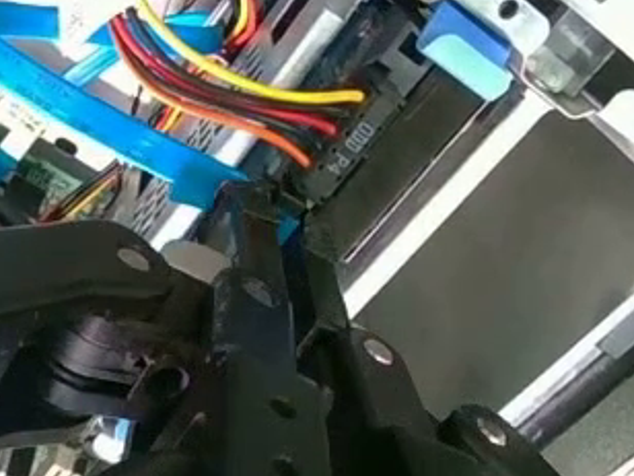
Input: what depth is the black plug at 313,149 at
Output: 6.0 inches
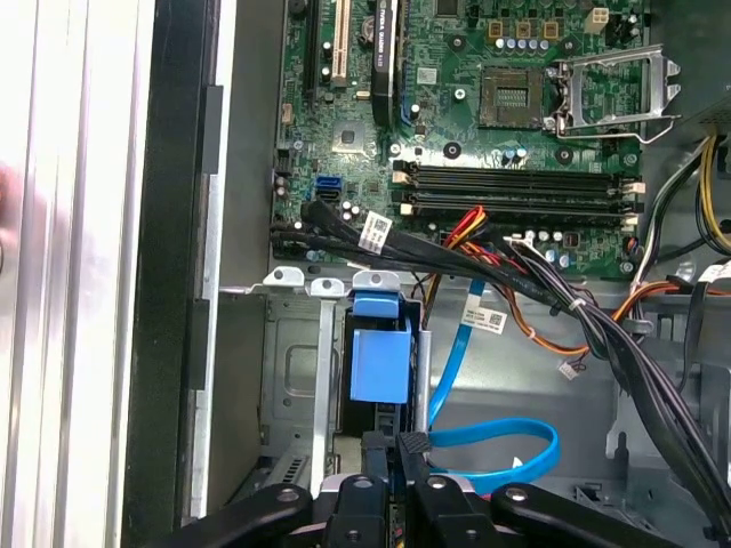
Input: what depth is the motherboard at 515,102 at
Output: 12.0 inches
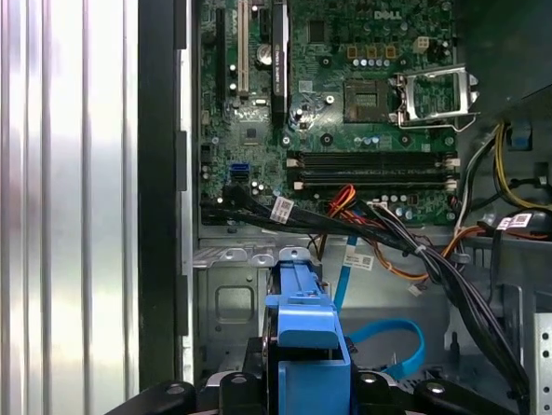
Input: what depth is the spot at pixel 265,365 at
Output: 4.8 inches
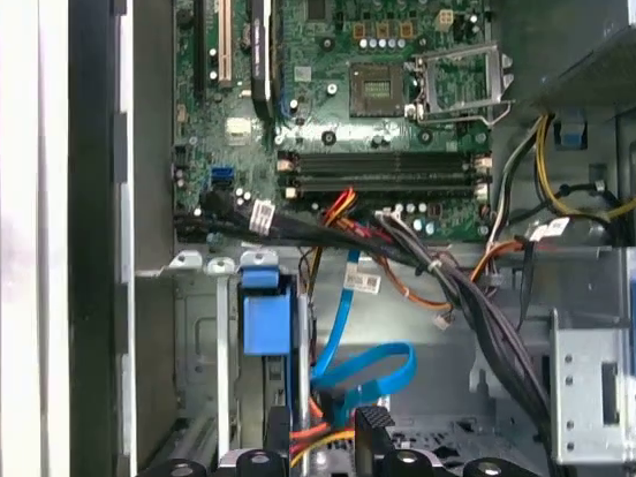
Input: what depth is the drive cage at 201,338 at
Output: 14.2 inches
